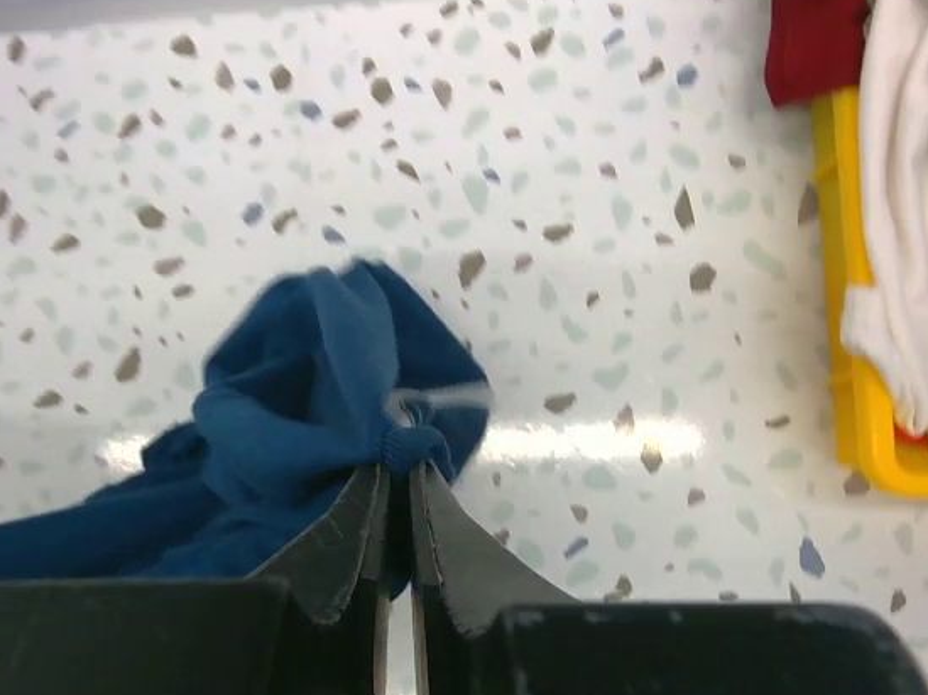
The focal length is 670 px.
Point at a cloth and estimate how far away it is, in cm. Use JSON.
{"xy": [818, 10], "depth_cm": 35.7}
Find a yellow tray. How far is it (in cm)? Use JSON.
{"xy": [896, 465], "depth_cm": 31.6}
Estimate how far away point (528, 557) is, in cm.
38.6
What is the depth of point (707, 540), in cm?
37.8
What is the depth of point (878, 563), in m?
0.366
